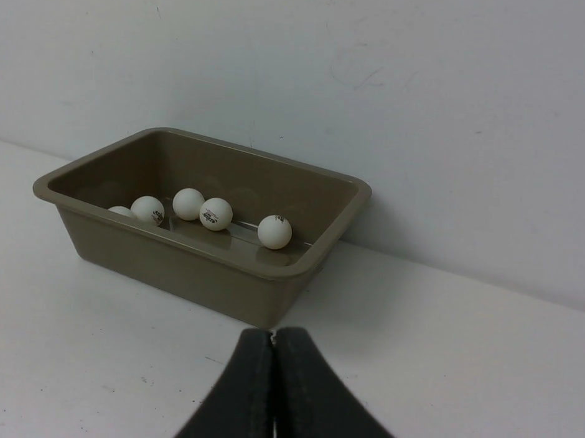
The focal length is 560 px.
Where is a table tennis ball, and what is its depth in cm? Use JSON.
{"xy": [273, 227], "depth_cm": 65.0}
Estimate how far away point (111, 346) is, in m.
0.510
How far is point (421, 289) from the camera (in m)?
0.619
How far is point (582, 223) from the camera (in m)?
0.576
